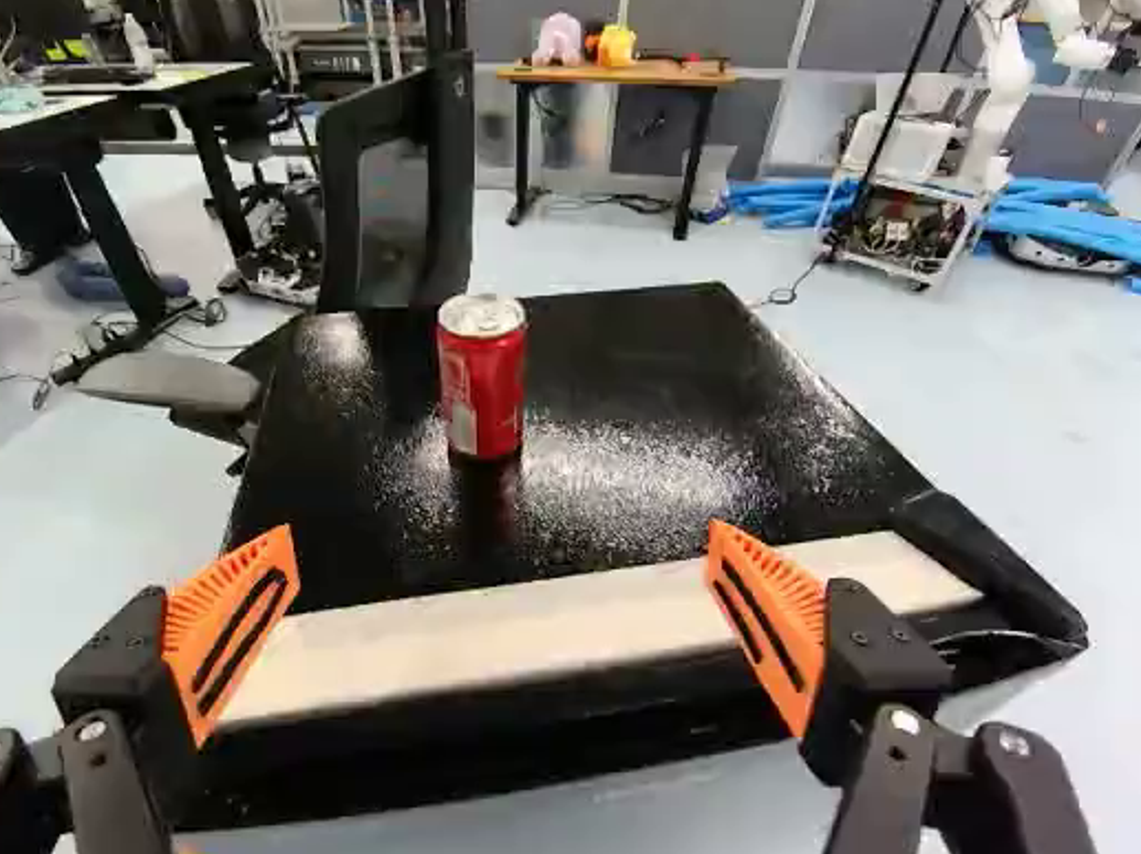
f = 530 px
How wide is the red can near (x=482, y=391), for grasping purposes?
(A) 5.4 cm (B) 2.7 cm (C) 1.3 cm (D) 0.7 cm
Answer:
A
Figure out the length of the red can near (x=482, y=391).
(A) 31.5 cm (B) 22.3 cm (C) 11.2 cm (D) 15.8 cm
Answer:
C
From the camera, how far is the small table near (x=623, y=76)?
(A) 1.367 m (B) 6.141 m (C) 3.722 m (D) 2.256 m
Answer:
D
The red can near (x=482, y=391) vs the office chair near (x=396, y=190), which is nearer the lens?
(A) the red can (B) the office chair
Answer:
A
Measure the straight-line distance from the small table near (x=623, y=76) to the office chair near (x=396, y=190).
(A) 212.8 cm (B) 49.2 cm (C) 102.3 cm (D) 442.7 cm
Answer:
A
